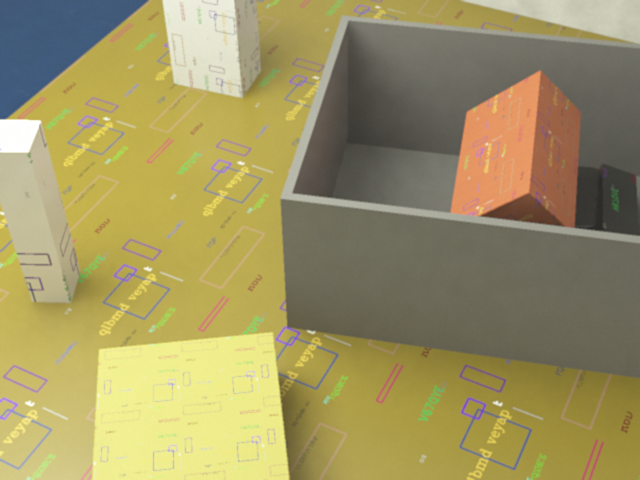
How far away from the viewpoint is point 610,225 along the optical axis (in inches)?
38.59

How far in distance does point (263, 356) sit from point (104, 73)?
1.882ft

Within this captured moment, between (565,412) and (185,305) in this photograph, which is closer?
(565,412)

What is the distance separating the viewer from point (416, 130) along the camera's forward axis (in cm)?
112.6

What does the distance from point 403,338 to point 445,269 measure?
0.349ft

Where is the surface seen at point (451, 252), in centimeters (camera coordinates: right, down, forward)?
(11.4, 1.1, 84.4)

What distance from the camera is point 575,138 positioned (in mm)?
940

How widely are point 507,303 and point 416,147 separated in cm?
32.1

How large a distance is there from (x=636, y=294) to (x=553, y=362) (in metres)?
0.118

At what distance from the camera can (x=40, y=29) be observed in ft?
8.170

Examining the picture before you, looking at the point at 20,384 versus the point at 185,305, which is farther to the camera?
the point at 185,305

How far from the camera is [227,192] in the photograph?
3.618 ft

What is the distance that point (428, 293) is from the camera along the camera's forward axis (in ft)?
2.905

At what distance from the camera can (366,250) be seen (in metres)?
0.863

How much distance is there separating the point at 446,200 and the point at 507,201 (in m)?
0.231

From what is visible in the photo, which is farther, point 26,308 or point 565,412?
point 26,308

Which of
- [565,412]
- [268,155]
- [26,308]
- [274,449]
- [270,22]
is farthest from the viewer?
[270,22]

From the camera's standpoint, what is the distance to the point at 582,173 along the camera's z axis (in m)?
1.032

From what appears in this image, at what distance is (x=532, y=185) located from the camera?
2.781ft

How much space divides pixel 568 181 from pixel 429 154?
269 millimetres

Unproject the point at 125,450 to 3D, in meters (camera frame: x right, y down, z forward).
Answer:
(-0.157, 0.170, 0.789)

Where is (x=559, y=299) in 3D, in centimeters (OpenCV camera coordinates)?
(21.1, 5.2, 85.8)

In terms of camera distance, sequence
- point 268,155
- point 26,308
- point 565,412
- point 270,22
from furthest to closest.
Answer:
point 270,22 → point 268,155 → point 26,308 → point 565,412
